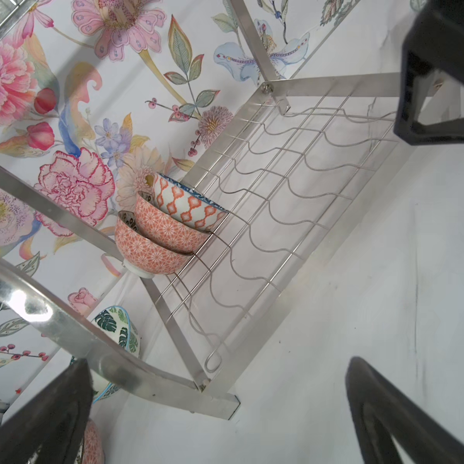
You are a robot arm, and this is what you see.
Which side would I find the dish rack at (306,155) on relative to my fingers, left or right?
right

Which side would I find the bowl at (178,200) on relative to my fingers, left or right?
left

How far away does the bowl at (178,200) sit from the point where this was shot?
320 millimetres

What's the distance from my viewpoint to the dish rack?
392 millimetres

